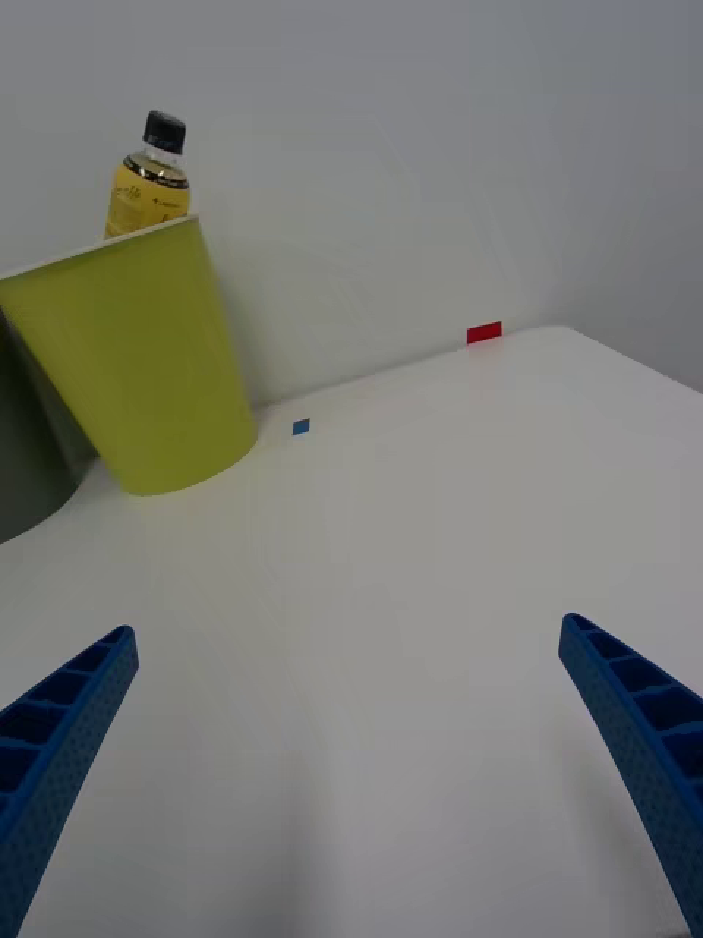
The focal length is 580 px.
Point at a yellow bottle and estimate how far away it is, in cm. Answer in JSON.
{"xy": [154, 183], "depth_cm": 47.1}
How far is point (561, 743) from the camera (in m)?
0.24
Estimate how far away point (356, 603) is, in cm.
34.8
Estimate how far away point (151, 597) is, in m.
0.41
